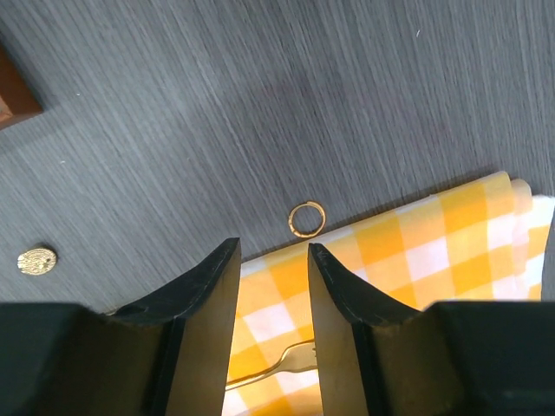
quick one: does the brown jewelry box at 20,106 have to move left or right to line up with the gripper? right
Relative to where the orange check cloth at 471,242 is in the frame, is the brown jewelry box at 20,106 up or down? up
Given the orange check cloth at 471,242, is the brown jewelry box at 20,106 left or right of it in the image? left
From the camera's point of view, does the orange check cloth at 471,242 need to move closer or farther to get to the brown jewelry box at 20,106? closer
